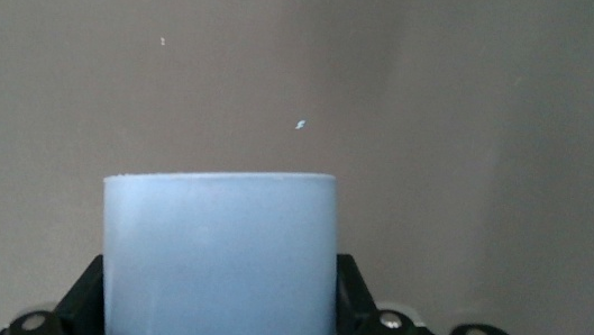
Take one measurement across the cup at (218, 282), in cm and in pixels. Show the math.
True span ~ 6.7 cm
Edge pixels: (104, 282), (335, 282)
Span in pixels = 335 - 104 = 231 px
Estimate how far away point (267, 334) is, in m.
0.113
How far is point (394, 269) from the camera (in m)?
0.438
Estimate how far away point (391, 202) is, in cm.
43.0
